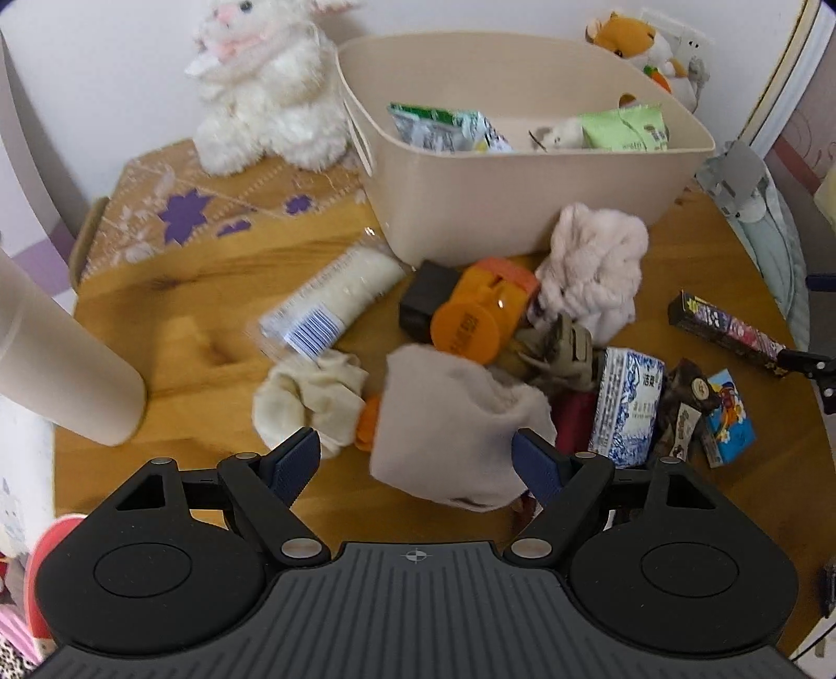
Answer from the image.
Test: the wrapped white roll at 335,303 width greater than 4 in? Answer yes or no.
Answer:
No
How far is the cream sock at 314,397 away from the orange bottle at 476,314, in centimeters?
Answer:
9.4 cm
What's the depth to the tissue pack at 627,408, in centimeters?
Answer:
17.8 cm
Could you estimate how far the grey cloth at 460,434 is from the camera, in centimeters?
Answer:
15.5 cm
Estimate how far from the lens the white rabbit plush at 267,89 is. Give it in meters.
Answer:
0.262 m
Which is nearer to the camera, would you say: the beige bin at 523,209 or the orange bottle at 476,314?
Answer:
The orange bottle
